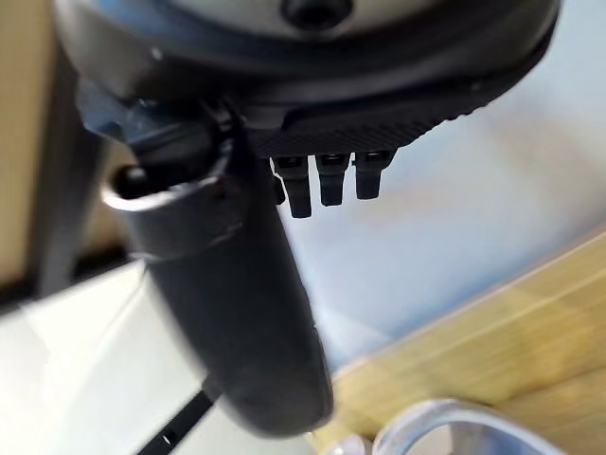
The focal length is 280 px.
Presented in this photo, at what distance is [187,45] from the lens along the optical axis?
0.138 ft

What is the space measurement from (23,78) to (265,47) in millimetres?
200

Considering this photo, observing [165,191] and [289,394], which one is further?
[289,394]

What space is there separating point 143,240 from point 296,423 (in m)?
0.074

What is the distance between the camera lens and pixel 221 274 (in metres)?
0.063

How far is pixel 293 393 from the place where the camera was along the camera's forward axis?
0.269 ft

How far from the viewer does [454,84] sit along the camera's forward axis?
0.175 ft

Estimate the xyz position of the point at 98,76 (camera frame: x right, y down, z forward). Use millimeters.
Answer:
(-35, -28, 49)

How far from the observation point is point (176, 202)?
2.08 inches

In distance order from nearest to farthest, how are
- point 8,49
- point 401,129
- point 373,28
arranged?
point 373,28, point 401,129, point 8,49

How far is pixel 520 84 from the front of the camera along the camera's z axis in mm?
160

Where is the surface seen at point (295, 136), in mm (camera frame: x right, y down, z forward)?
(-1, -23, 66)

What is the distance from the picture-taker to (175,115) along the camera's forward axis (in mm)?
51

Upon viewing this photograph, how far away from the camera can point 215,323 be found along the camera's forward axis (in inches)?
2.67

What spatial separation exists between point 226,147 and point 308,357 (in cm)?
5.7

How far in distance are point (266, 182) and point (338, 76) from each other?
0.082 ft

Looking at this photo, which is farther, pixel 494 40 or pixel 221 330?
pixel 221 330

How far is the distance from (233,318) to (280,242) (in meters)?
0.021

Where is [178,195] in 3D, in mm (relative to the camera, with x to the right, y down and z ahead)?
(-23, -7, 53)

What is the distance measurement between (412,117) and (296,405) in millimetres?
83

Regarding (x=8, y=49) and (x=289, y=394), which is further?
(x=8, y=49)

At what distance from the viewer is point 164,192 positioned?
0.177ft

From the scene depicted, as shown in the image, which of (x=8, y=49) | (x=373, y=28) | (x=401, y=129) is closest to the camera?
(x=373, y=28)
